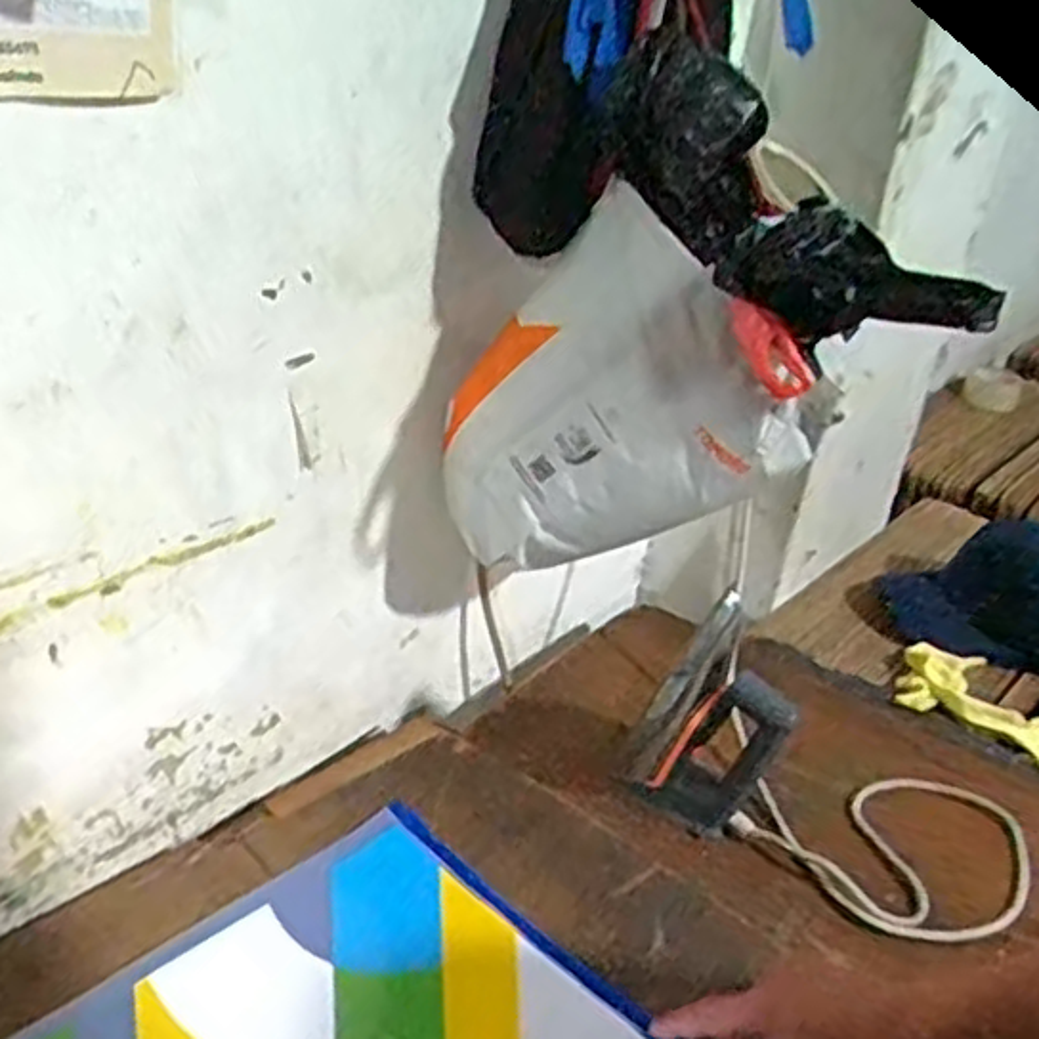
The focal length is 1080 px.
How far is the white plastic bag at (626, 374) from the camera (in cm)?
81.7
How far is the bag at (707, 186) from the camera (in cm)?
70.5
